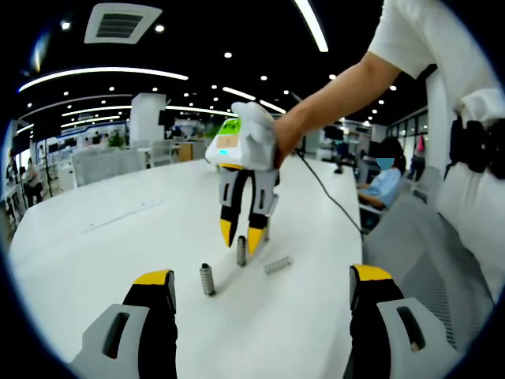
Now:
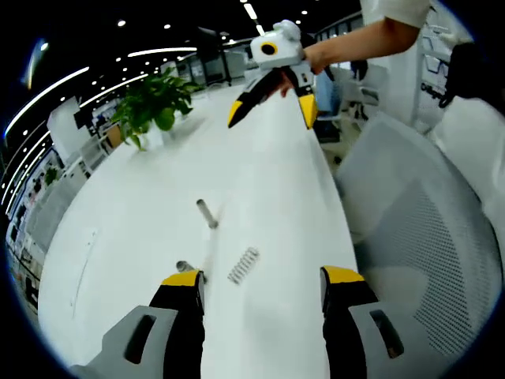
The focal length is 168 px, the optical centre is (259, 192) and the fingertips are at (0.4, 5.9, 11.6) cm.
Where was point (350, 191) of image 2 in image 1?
[376, 260]
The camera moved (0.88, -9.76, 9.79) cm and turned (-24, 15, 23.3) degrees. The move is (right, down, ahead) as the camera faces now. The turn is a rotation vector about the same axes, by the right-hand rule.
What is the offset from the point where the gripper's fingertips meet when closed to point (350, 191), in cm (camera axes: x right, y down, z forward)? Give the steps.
In image 1: (376, 260)
Lens distortion: too large to triangulate
Depth by eye ≈ 26.4 cm
Right of the camera ≈ 16.1 cm
Down from the camera ≈ -0.2 cm
From the fingertips = (right, down, depth) - fingertips = (16.1, -0.2, 26.4) - (0.4, 5.9, 11.6) = (15.7, -6.1, 14.8) cm
Between the fingers? no
